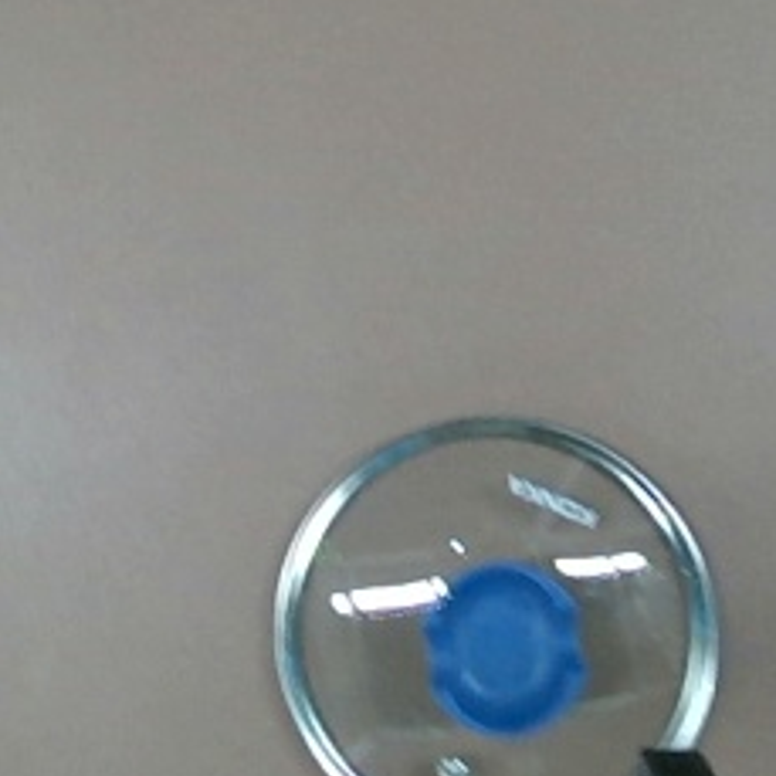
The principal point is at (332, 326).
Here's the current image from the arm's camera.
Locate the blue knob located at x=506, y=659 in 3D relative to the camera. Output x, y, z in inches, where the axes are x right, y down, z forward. (2.5, 4.7, 18.6)
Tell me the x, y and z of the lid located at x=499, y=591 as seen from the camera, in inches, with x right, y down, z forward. (2.4, 3.8, 18.8)
